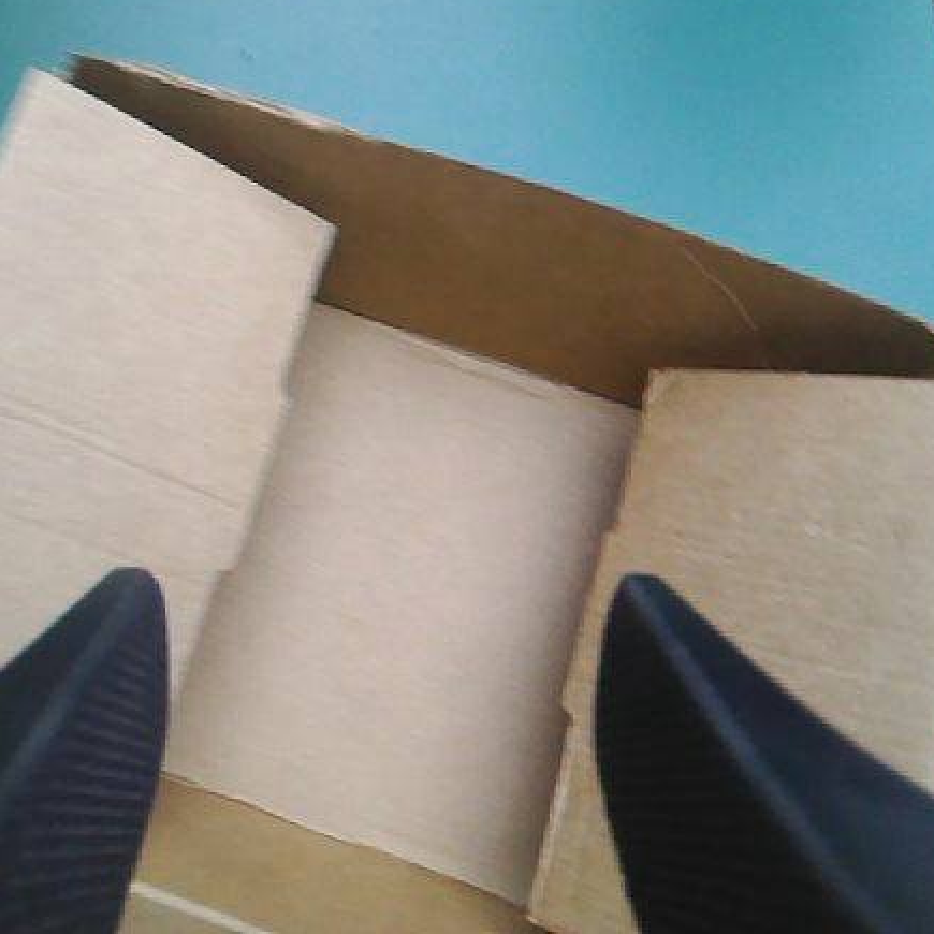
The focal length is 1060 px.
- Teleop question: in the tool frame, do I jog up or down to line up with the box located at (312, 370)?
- Down.
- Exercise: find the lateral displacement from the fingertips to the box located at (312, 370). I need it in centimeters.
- 2.6cm to the left.
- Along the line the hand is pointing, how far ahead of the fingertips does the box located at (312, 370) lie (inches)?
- Approx. 11.1in.
